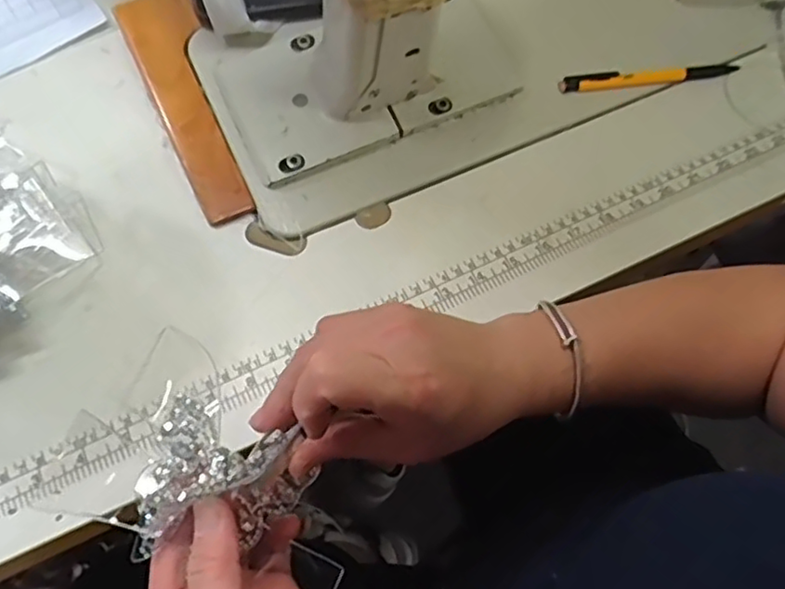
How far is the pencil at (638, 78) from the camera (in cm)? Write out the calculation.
Opposite edges: (558, 85), (735, 71)
True size across the view ~ 13.5 cm
Size in pixels = sqrt((735 - 558)**2 + (85 - 71)**2) = 178 px
Focal length ~ 640 px
Distance from the camera = focal length * true size / size in pixels = 640 * 13.5 / 178 = 48.5 cm
